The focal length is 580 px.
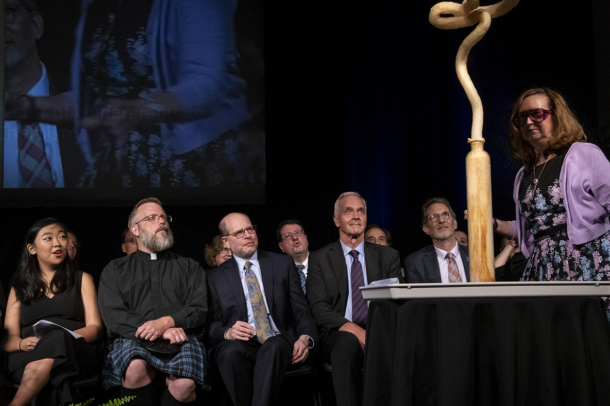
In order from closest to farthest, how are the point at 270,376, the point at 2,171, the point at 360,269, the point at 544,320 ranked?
the point at 544,320 → the point at 270,376 → the point at 360,269 → the point at 2,171

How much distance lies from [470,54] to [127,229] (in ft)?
11.8

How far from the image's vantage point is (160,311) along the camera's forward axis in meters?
3.49

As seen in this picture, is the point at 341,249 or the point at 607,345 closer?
the point at 607,345

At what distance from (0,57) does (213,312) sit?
3069 mm

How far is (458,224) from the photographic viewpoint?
5517 millimetres

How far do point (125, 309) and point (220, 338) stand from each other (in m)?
0.59

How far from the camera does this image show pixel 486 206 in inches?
57.6

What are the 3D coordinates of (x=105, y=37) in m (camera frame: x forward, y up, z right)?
(5.11, 1.46, -1.76)

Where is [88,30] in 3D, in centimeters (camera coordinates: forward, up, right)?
(508, 152, -190)

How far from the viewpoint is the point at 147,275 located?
3561 mm

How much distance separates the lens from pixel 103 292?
11.2 ft

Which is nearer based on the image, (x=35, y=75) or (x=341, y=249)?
(x=341, y=249)

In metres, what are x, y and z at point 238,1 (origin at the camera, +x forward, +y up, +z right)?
(5.39, 1.86, -0.62)

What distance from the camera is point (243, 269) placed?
11.9ft

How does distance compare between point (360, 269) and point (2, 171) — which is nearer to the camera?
point (360, 269)

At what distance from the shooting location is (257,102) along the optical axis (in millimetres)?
5355

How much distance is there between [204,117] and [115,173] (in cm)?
93

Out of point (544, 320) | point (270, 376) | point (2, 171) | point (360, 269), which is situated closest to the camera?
point (544, 320)

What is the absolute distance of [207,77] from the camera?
531 centimetres

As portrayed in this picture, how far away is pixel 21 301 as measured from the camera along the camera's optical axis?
11.1 feet

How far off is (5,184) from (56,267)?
66.1 inches

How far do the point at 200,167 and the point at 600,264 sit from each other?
3.79m
